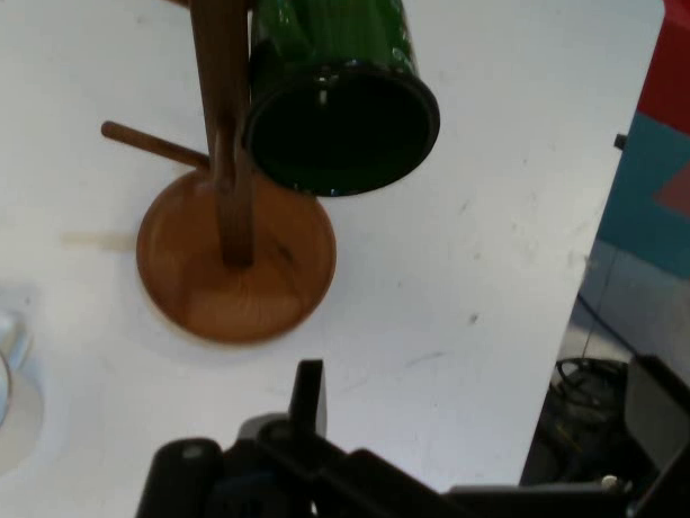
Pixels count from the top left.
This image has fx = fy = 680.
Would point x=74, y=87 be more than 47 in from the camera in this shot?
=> No.
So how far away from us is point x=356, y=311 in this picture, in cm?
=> Approx. 52.3 cm.
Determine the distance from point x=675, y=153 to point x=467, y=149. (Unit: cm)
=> Approx. 51.5 cm.
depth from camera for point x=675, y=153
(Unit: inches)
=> Approx. 37.7 in.
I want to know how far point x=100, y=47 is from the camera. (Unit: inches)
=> Approx. 23.5 in.
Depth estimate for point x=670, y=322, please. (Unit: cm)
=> Approx. 116.4 cm.
